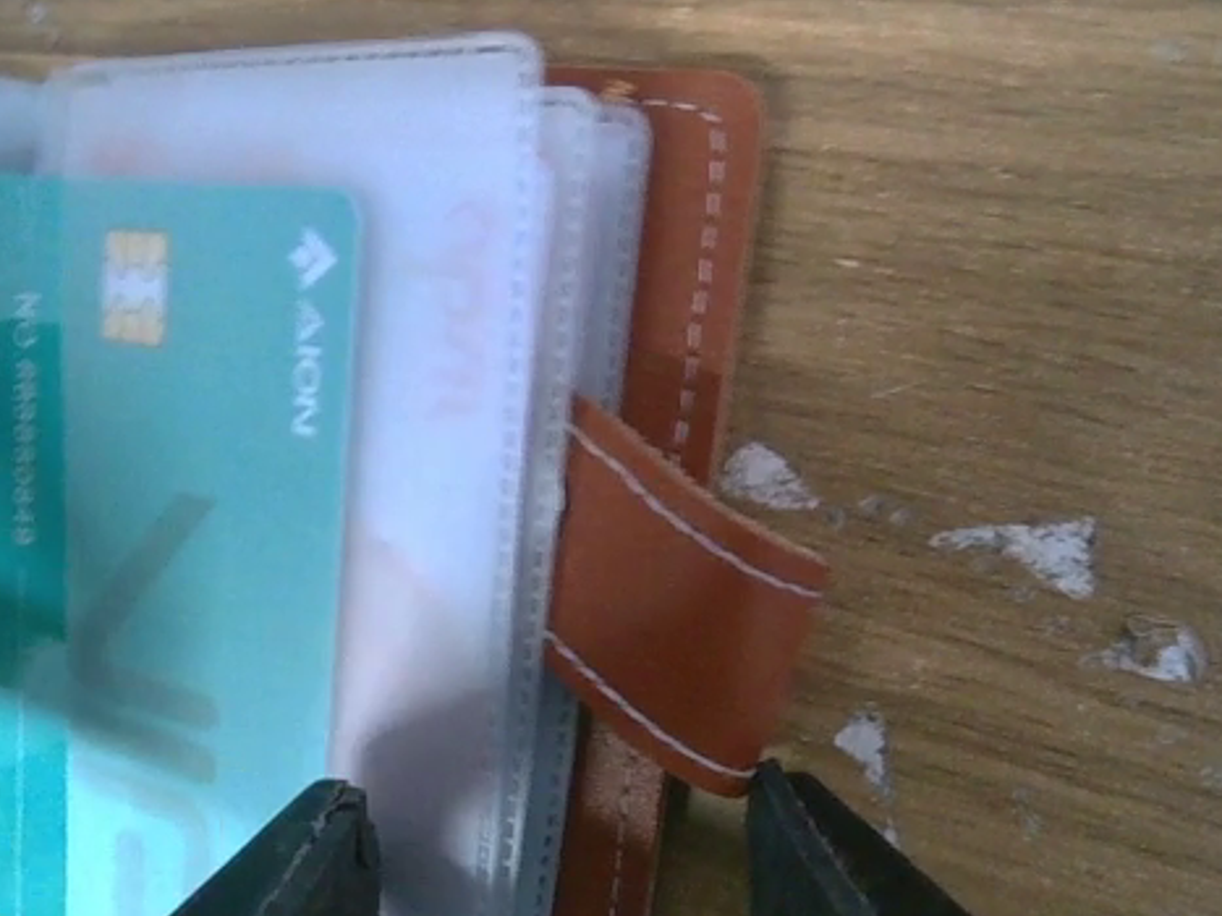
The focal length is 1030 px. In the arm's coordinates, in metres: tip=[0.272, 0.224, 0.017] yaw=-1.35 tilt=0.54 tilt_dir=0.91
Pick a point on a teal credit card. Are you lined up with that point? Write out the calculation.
Teal credit card: pixel (150, 438)
Going straight down, the gripper lands at: (564, 835)
Offset right in the image ≈ -0.040 m
Offset up in the image ≈ 0.038 m
Image right, in the arm's axes = (cos(yaw), sin(yaw)) = (cos(-1.35), sin(-1.35)) = (0.219, -0.976)
Image up, in the arm's axes = (-sin(yaw), cos(yaw)) = (0.976, 0.219)
Move = offset right × image right + offset up × image up = -0.040 × (0.219, -0.976) + 0.038 × (0.976, 0.219) = (0.028, 0.047) m
Goal = tip + move = (0.272, 0.224) + (0.028, 0.047) = (0.300, 0.271) m
Distance to move = √(0.028² + 0.047²) = 0.055 m
Lined up (within 0.02 m)? 0.055 ≥ 0.02, so no
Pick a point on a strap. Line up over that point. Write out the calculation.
Strap: pixel (686, 608)
Going straight down, the gripper lands at: (564, 835)
Offset right in the image ≈ 0.013 m
Offset up in the image ≈ 0.023 m
Image right, in the arm's axes = (cos(yaw), sin(yaw)) = (cos(-1.35), sin(-1.35)) = (0.219, -0.976)
Image up, in the arm's axes = (-sin(yaw), cos(yaw)) = (0.976, 0.219)
Move = offset right × image right + offset up × image up = 0.013 × (0.219, -0.976) + 0.023 × (0.976, 0.219) = (0.025, -0.008) m
Goal = tip + move = (0.272, 0.224) + (0.025, -0.008) = (0.297, 0.216) m
Distance to move = √(0.025² + (-0.008)²) = 0.026 m
Already lined up (within 0.02 m)? 0.026 ≥ 0.02, so no
